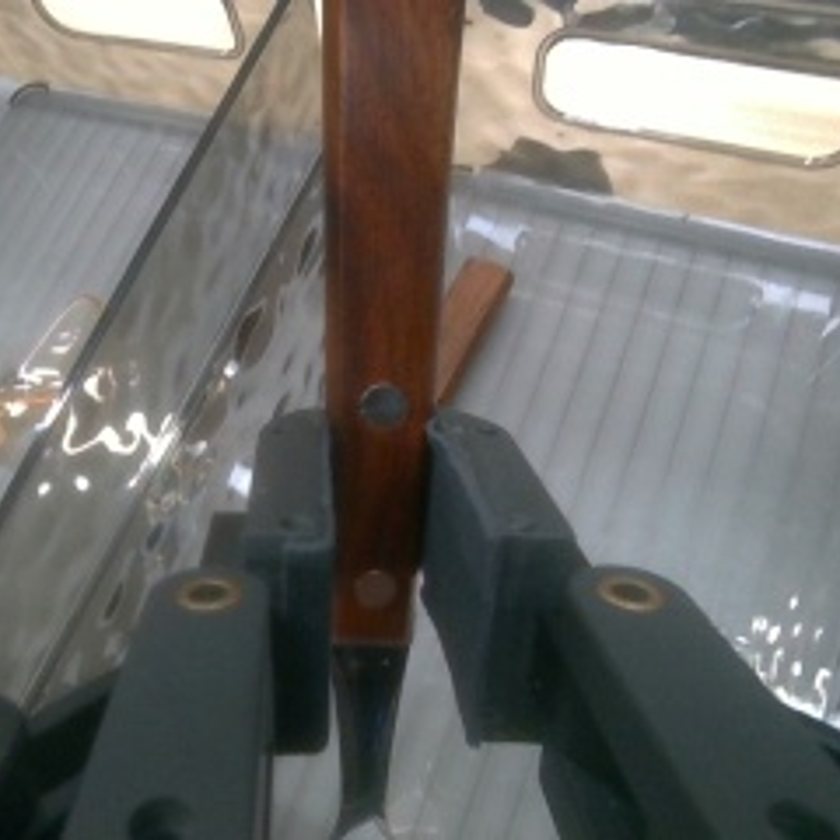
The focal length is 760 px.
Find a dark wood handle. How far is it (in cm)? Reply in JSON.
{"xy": [390, 40], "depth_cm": 7.4}
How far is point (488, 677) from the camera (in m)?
0.072
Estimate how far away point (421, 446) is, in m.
0.086
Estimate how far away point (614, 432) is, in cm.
22.1
